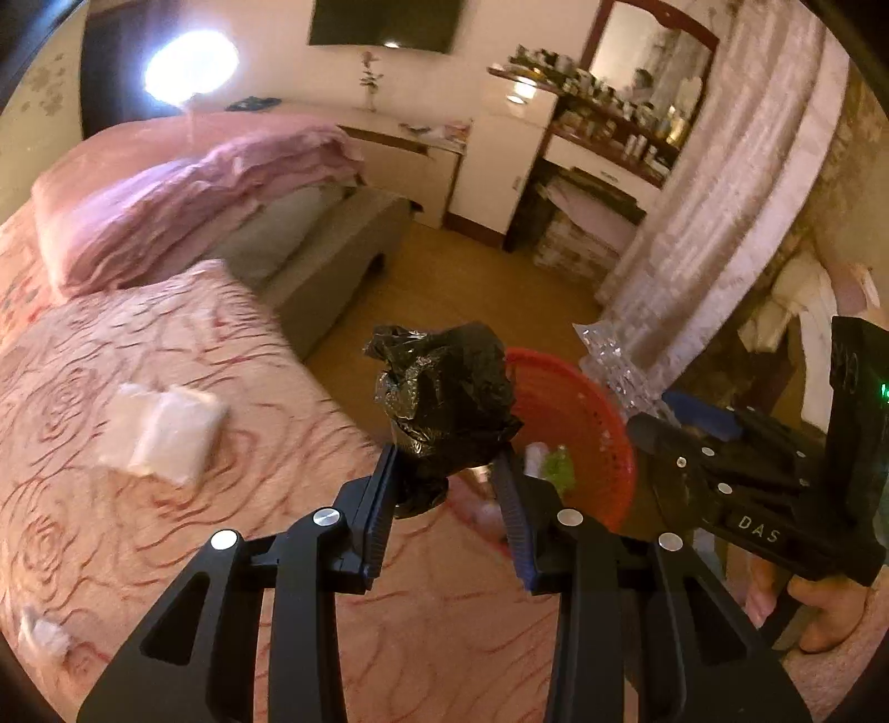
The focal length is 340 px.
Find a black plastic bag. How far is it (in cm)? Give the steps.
Pixel: (445, 395)
Endpoints: (429, 332), (462, 468)
Size in pixels = √((462 − 429)² + (468 − 332)²) = 140 px
Real size ≈ 4.4 cm
Depth = focal length × real size / size in pixels = 340 × 4.4 / 140 = 10.7 cm
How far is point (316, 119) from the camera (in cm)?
71.2
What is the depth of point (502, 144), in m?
1.118
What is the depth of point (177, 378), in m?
0.186
